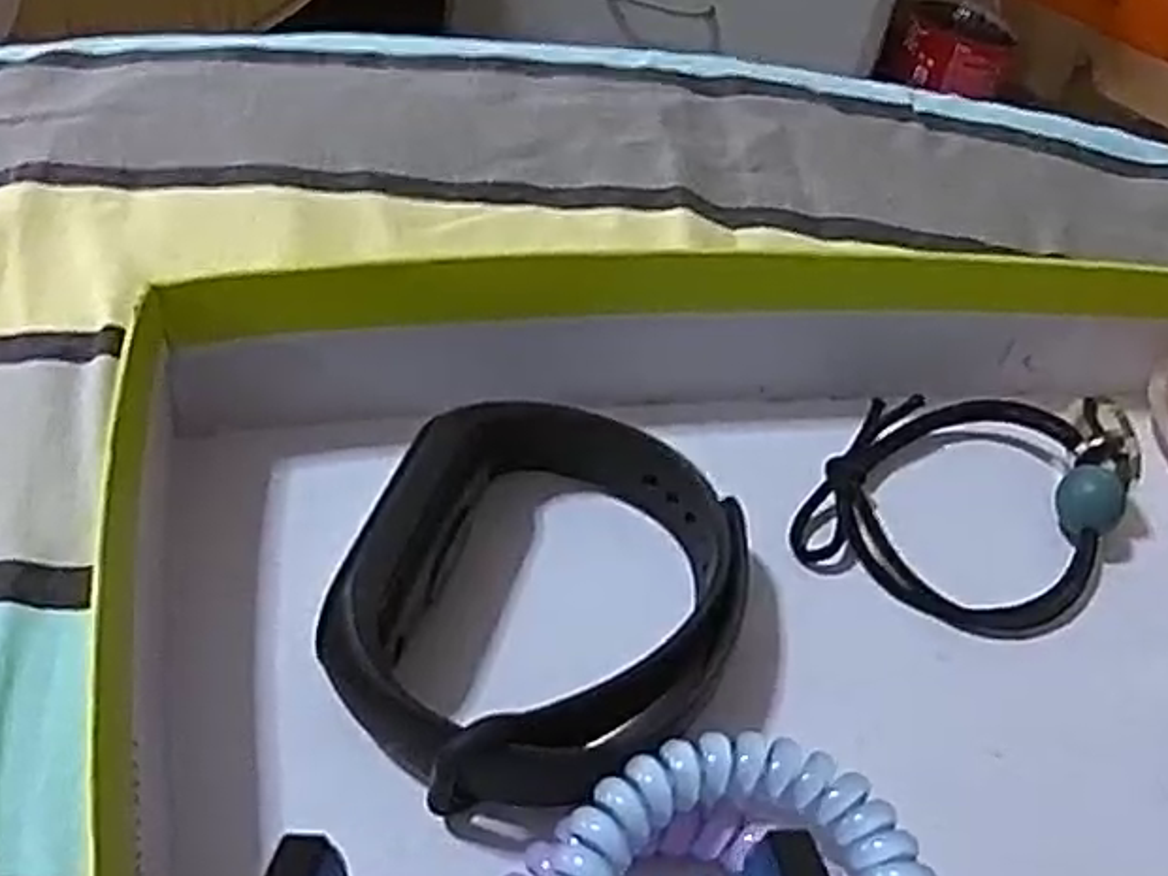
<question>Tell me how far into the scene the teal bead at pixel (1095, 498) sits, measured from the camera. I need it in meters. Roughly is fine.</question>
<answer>It's 0.19 m away.</answer>
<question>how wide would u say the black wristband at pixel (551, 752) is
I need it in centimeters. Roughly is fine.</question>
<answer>Just about 5 cm.</answer>
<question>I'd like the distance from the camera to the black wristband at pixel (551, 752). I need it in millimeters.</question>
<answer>Roughly 142 mm.</answer>
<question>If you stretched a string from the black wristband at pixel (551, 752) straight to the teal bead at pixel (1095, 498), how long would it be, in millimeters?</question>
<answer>They're about 112 mm apart.</answer>
